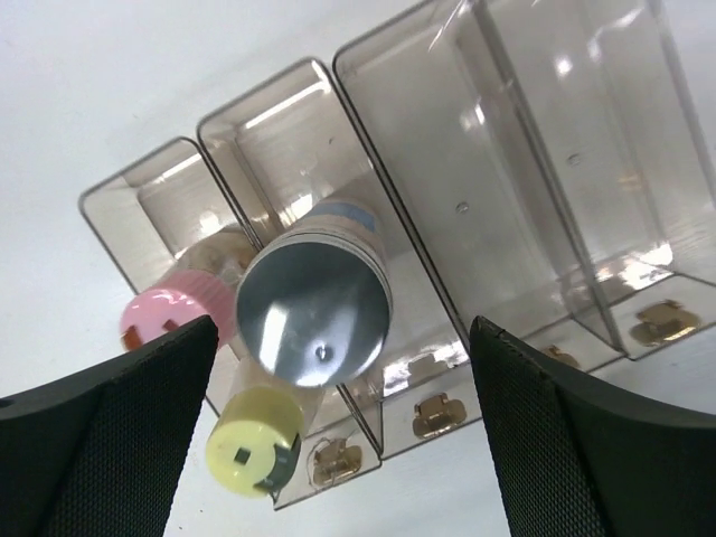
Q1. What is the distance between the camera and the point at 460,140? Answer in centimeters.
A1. About 28.8 cm.

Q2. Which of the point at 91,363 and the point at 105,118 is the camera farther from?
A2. The point at 91,363 sits farther back.

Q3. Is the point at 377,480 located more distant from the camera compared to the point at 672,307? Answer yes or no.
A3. yes

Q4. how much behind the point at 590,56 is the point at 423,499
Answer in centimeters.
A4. About 8.3 cm further away.

